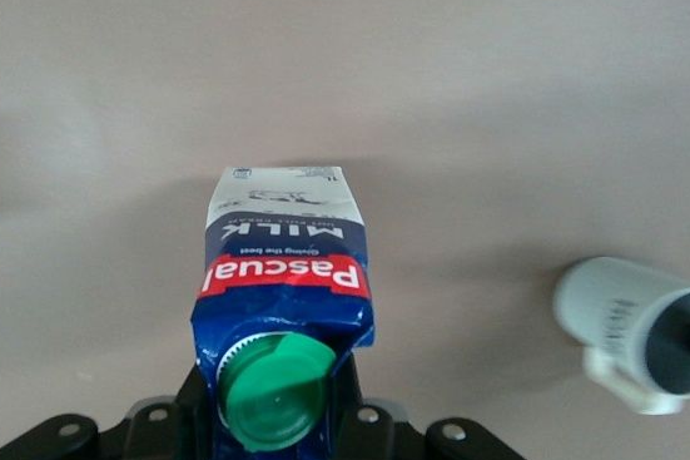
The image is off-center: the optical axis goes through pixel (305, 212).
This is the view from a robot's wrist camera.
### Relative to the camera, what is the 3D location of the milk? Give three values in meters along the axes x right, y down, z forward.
(-0.007, 0.017, 0.147)

